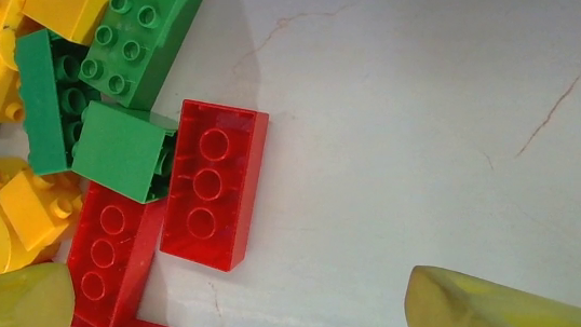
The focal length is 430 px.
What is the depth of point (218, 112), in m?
0.169
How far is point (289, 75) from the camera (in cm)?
17.9
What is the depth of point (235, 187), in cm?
16.8
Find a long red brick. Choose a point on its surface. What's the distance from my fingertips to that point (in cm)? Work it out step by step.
Where the fingertips would meet: pixel (240, 285), depth ≈ 9.4 cm
Long red brick: pixel (213, 182), depth ≈ 17.1 cm
Forward = object depth - fingertip depth = 17.1 - 9.4 = 7.7 cm
Right of the fingertips ≈ -1.0 cm
Down from the fingertips ≈ -1.4 cm
Total distance = sqrt(forward^2 + right^2 + down^2) = sqrt(7.7^2 + (-1.0)^2 + (-1.4)^2) = 7.9 cm
